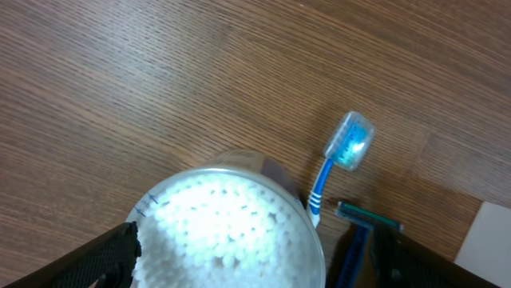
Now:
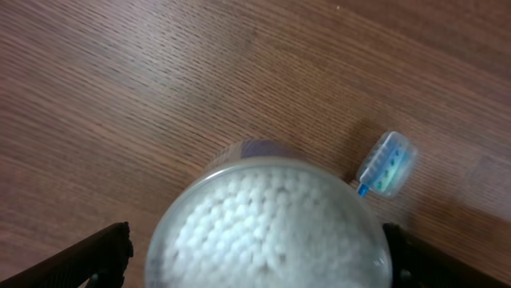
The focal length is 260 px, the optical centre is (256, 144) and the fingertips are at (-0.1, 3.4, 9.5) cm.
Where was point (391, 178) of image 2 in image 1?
[352, 152]
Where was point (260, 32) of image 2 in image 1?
[234, 26]
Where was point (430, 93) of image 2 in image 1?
[383, 78]
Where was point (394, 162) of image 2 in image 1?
[353, 138]
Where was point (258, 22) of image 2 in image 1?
[232, 17]
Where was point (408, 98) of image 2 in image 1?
[365, 83]
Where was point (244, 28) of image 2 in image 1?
[220, 23]
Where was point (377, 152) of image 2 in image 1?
[339, 130]
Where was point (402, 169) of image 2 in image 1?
[361, 145]
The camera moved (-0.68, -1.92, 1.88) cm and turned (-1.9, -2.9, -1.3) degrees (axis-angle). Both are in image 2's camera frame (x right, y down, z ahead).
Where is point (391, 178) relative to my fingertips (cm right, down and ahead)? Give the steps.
Match in image 1: (352, 152)
Lens distortion: small
With the camera's turn undone = (352, 152) rotated by (1.9, 2.9, 1.3) degrees = (367, 146)
Disparity in y = 146 − 178 = -32 px
Pixels from centre = 146 − 144 = 2 px
Depth = (focal length × move down − pixels from centre × move ahead) / disparity = (260 × (-1.92) − 2 × 1.88) / (-32) = (-499.2 − 3.76) / (-32) = -502.96 / (-32) = 15.7 cm
Right of the camera = (x − centre x) × depth / focal length = (391 − 256) × 15.7 / 260 = 8.2 cm
Down from the camera = (y − centre y) × depth / focal length = (178 − 144) × 15.7 / 260 = 2.1 cm
From the fingertips = (right, down, depth) − fingertips = (8.2, 2.1, 15.7) − (-0.1, 3.4, 9.5) = (8.3, -1.3, 6.2) cm
Between the fingers? no
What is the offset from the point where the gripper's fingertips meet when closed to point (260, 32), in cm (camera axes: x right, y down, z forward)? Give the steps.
Match in image 1: (234, 26)
Lens distortion: small
With the camera's turn undone = (234, 26) rotated by (1.9, 2.9, 1.3) degrees = (250, 15)
Disparity in y = 15 − 32 = -17 px
Pixels from centre = 15 − 144 = -129 px
Depth = (focal length × move down − pixels from centre × move ahead) / disparity = (260 × (-1.92) − (-129) × 1.88) / (-17) = (-499.2 − (-242.52)) / (-17) = -256.68 / (-17) = 15.1 cm
Right of the camera = (x − centre x) × depth / focal length = (260 − 256) × 15.1 / 260 = 0.2 cm
Down from the camera = (y − centre y) × depth / focal length = (32 − 144) × 15.1 / 260 = -6.5 cm
From the fingertips = (right, down, depth) − fingertips = (0.2, -6.5, 15.1) − (-0.1, 3.4, 9.5) = (0.3, -9.9, 5.6) cm
Between the fingers? no
